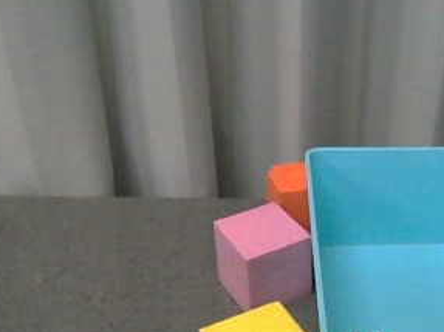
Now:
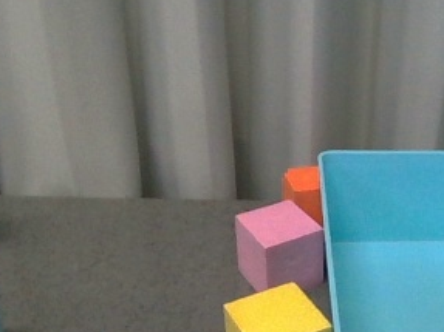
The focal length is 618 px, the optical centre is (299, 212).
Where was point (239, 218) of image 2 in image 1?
[218, 224]
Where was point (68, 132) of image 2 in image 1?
[31, 126]
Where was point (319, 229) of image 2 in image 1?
[306, 236]
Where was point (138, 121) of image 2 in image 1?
[108, 113]
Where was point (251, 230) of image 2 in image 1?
[231, 239]
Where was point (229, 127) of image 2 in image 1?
[208, 120]
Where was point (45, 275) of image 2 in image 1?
[5, 288]
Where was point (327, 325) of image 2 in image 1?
out of view
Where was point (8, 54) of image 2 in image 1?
out of view
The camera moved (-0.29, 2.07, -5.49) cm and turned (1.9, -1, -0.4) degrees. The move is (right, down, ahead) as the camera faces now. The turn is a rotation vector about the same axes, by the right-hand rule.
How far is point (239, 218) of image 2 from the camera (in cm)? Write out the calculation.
Match in image 1: (218, 224)
Lens distortion: small
Corrected for the turn = (218, 224) rotated by (-1.9, 1, 0.4) degrees = (229, 244)
Shift in y = 244 - 218 = 26 px
Pixels from centre = 244 - 212 = 32 px
Depth = (focal length * move down - pixels from centre * move ahead) / shift = (618 * 2.07 - 32 * (-5.49)) / 26 = (1279.26 - (-175.68)) / 26 = 1454.94 / 26 = 56.0 cm
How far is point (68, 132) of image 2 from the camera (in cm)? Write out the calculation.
Match in image 1: (31, 126)
Lens distortion: small
Corrected for the turn = (31, 126) rotated by (-1.9, 1, 0.4) degrees = (45, 146)
Shift in x = 45 - 68 = -23 px
Pixels from centre = 45 - 299 = -254 px
Depth = (focal length * move right - pixels from centre * move ahead) / shift = (618 * (-0.29) - (-254) * (-5.49)) / (-23) = (-179.22 - 1394.46) / (-23) = -1573.68 / (-23) = 68.4 cm
